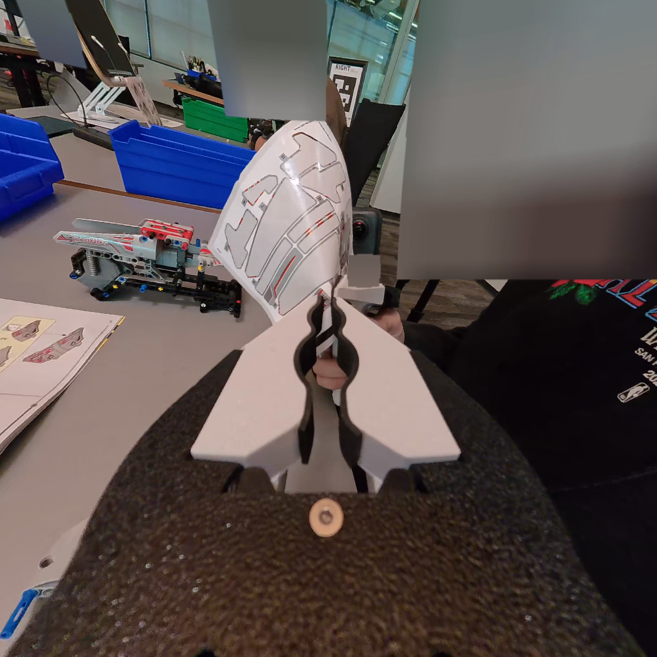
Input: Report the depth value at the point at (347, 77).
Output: 59in
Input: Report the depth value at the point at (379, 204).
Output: 161in
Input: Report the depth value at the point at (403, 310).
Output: 80in
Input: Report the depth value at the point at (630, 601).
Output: 5in
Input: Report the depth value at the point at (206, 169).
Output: 22in
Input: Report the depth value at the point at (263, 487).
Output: 2in
